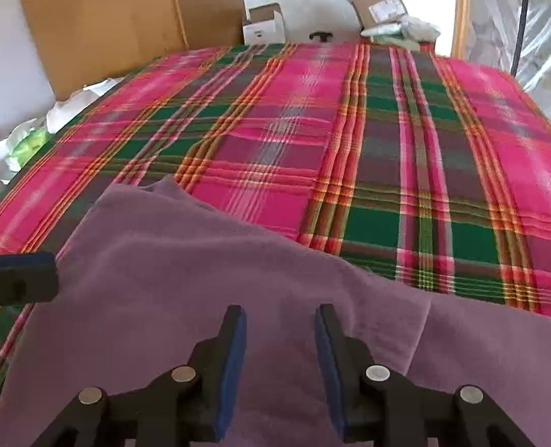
* **depth reading for point x=445, y=142:** 276 millimeters
* **distance point x=416, y=206 to point x=112, y=67:** 1232 millimeters
* **foreground pick, point x=416, y=206 vs point x=190, y=170:** point x=416, y=206
